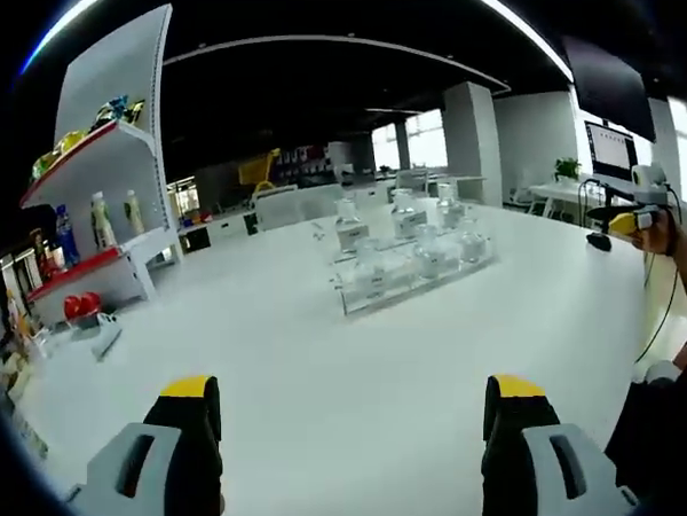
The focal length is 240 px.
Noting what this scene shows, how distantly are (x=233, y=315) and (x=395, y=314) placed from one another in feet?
0.916

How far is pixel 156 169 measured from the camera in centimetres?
68.9

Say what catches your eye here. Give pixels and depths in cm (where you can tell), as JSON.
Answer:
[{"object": "clear rack", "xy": [372, 302]}, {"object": "white bench", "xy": [321, 385], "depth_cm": 22.9}]

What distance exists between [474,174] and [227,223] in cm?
400.9

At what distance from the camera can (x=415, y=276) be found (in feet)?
1.238

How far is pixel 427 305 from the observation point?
0.341m

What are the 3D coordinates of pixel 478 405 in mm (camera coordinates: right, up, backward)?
(122, -134, -165)

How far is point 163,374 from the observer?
0.246 m

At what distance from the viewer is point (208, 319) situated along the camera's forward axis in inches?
15.28

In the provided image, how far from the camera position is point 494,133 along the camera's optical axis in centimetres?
347.0

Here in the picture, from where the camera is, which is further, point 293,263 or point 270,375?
point 293,263

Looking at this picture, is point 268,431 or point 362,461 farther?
point 268,431

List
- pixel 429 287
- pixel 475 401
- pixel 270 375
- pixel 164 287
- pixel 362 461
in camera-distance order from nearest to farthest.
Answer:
pixel 362 461 → pixel 475 401 → pixel 270 375 → pixel 429 287 → pixel 164 287

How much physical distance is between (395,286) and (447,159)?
15.774ft

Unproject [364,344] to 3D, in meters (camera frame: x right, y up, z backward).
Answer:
(0.026, -0.106, -0.285)

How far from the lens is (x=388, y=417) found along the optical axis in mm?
179

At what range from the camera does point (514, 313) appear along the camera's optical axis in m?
0.272

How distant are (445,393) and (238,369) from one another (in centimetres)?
24.0
